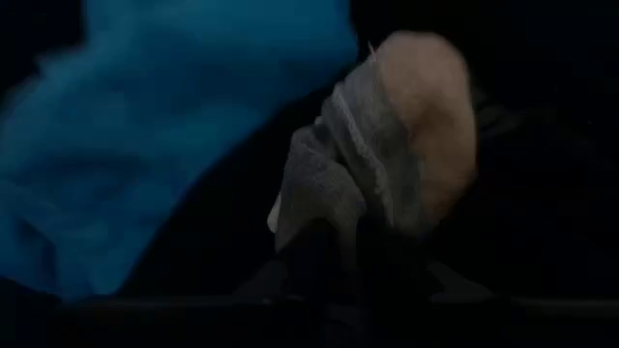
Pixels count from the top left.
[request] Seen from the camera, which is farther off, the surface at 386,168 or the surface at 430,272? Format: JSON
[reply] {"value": "surface at 386,168"}
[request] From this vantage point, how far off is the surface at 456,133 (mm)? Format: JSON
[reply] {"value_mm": 94}
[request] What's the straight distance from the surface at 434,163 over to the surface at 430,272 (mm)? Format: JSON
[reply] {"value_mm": 40}
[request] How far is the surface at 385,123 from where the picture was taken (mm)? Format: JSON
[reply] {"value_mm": 94}
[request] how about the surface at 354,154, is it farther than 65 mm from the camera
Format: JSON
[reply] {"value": true}
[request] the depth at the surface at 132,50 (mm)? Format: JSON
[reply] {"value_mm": 116}
